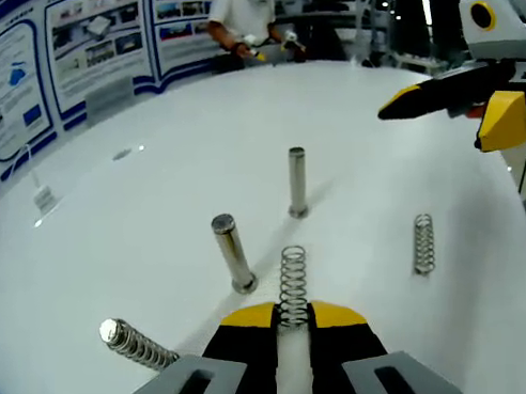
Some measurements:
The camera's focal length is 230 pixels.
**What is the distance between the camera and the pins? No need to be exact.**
Close to 11 centimetres.

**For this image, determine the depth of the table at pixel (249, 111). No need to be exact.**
The table sits about 43 centimetres away.

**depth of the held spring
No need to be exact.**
Maybe 14 centimetres.

